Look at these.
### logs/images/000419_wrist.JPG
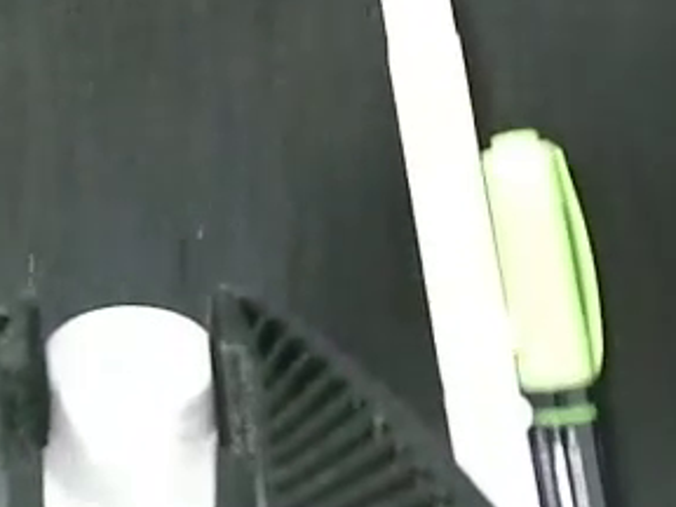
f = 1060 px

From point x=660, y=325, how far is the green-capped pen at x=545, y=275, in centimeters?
approximately 2.4 cm
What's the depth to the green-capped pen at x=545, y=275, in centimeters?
approximately 18.1 cm
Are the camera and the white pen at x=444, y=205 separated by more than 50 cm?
nope
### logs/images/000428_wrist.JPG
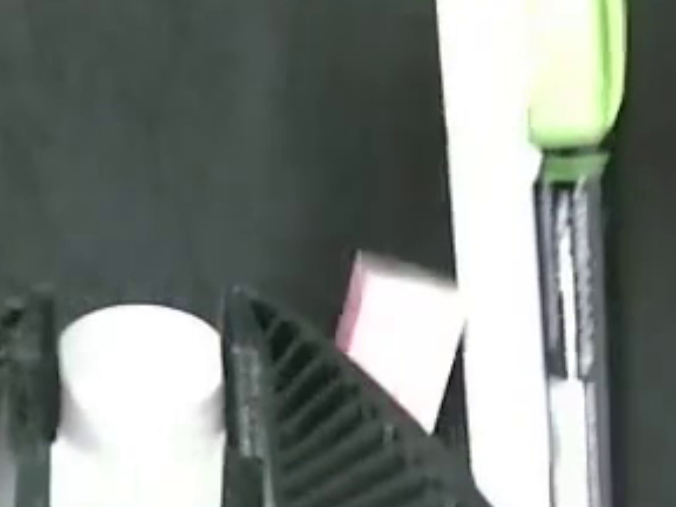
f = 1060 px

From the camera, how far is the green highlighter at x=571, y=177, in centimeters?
approximately 16.8 cm
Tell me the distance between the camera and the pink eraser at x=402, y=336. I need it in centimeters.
approximately 17.2 cm
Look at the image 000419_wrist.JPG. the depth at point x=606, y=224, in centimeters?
approximately 19.0 cm
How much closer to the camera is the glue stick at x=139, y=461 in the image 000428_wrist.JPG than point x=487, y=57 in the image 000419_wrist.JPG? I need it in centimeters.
6.5 cm
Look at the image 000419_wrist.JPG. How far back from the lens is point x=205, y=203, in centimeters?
approximately 18.8 cm
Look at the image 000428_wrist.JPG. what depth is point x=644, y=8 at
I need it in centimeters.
approximately 17.3 cm
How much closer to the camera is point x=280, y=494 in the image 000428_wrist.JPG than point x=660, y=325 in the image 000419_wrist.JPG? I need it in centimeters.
8.8 cm
